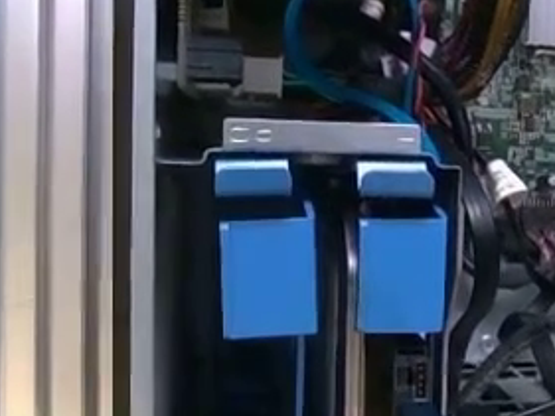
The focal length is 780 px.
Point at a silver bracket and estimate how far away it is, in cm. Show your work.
Pixel: (330, 131)
Endpoints: (224, 134), (419, 140)
Size in the image = √((419 − 224)² + (140 − 134)²) = 195 px
Physical size ≈ 4.3 cm
Depth = focal length × physical size / size in the image = 780 × 4.3 / 195 = 17.2 cm
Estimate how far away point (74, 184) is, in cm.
31.2
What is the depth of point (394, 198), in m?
0.175
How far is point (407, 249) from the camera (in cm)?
17.6
